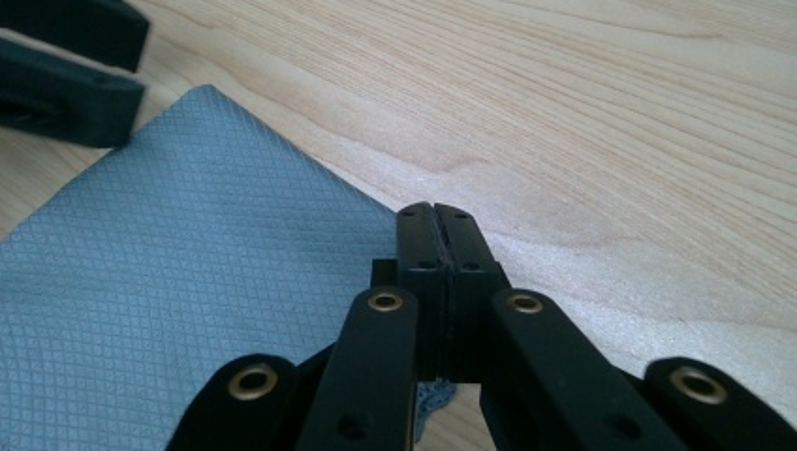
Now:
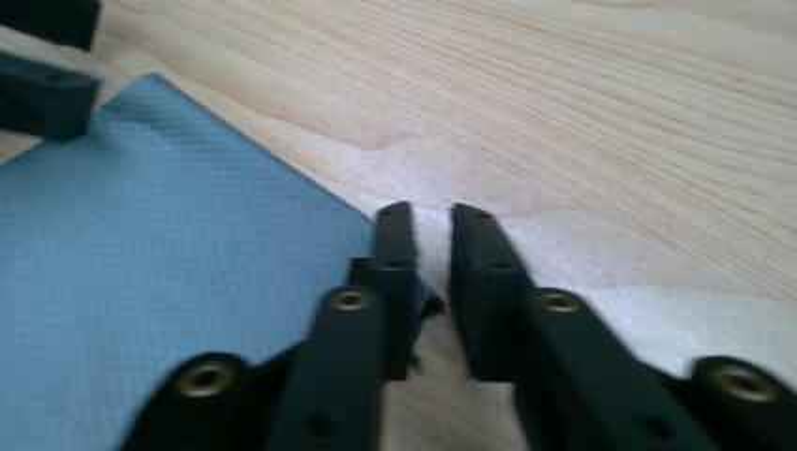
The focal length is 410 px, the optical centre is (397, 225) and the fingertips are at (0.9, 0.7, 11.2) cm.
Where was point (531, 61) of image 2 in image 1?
[596, 90]
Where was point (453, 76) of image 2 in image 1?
[519, 102]
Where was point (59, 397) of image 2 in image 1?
[138, 409]
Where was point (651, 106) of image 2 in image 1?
[717, 139]
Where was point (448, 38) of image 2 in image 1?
[513, 64]
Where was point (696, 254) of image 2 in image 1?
[767, 292]
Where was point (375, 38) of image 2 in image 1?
[440, 61]
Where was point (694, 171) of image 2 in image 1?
[764, 209]
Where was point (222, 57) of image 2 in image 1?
[291, 74]
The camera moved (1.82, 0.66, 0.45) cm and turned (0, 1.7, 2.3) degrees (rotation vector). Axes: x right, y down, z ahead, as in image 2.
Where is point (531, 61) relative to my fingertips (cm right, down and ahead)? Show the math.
Same point in image 1: (596, 90)
Lens distortion: small
Without the rotation = (596, 90) rotated by (0, -1.7, -2.3) degrees = (576, 84)
Disparity in x = 576 - 531 = 45 px
Pixels from centre = 576 - 397 = 179 px
Depth = (focal length · move right - pixels from centre · move ahead) / disparity = (410 · 1.82 - 179 · 0.45) / 45 = (746.2 - 80.55) / 45 = 665.65 / 45 = 14.8 cm
Right of the camera = (x - centre x) · depth / focal length = (531 - 397) · 14.8 / 410 = 4.8 cm
Down from the camera = (y - centre y) · depth / focal length = (61 - 225) · 14.8 / 410 = -5.9 cm
Offset = (right, down, depth) - fingertips = (4.8, -5.9, 14.8) - (0.9, 0.7, 11.2) = (3.9, -6.6, 3.6) cm
Between the fingers? no
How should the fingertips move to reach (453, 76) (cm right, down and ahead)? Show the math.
Same point in image 1: (519, 102)
Lens distortion: small
Without the rotation = (519, 102) rotated by (0, -1.7, -2.3) degrees = (501, 98)
Disparity in x = 501 - 453 = 48 px
Pixels from centre = 501 - 397 = 104 px
Depth = (focal length · move right - pixels from centre · move ahead) / disparity = (410 · 1.82 - 104 · 0.45) / 48 = (746.2 - 46.8) / 48 = 699.4 / 48 = 14.6 cm
Right of the camera = (x - centre x) · depth / focal length = (453 - 397) · 14.6 / 410 = 2.0 cm
Down from the camera = (y - centre y) · depth / focal length = (76 - 225) · 14.6 / 410 = -5.3 cm
Offset = (right, down, depth) - fingertips = (2.0, -5.3, 14.6) - (0.9, 0.7, 11.2) = (1.1, -6.0, 3.4) cm
Between the fingers? no
